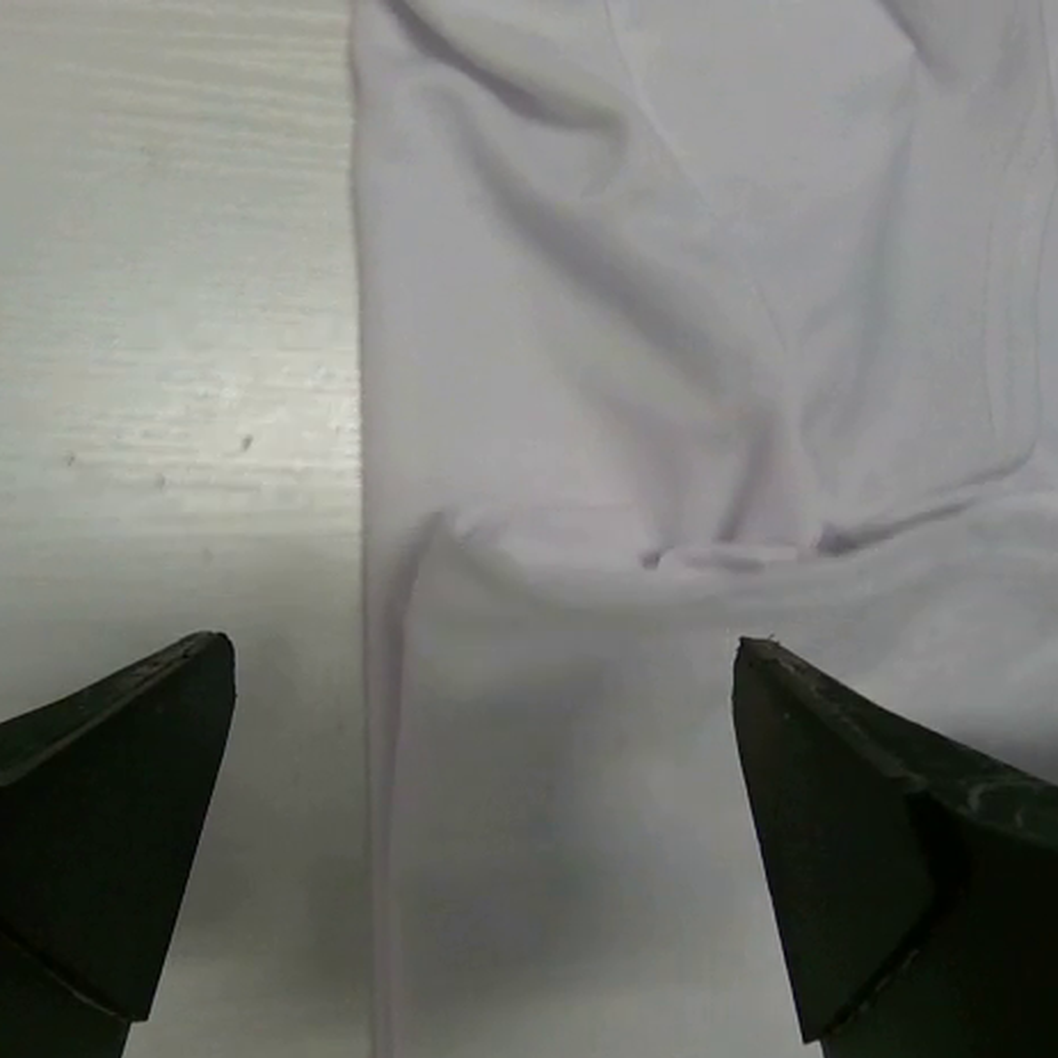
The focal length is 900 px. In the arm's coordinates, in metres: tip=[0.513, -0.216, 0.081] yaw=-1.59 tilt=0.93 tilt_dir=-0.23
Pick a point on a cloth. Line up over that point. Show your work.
Cloth: at (739, 343)
Going straight down, the gripper lands at: (416, 633)
Gap right in the image ~ 0.080 m
Gap up in the image ~ 0.072 m
Image right, in the arm's axes = (cos(yaw), sin(yaw)) = (cos(-1.59), sin(-1.59)) = (-0.019, -1.000)
Image up, in the arm's axes = (-sin(yaw), cos(yaw)) = (1.000, -0.019)
Move = gap right * image right + gap up * image up = 0.080 * (-0.019, -1.000) + 0.072 * (1.000, -0.019) = (0.070, -0.081) m
Target = tip + move = (0.513, -0.216) + (0.070, -0.081) = (0.583, -0.297) m
Length of the move = sqrt(0.070**2 + (-0.081)**2) = 0.107 m
Lined up before moving (within 0.02 m)? 0.107 >= 0.02, so no
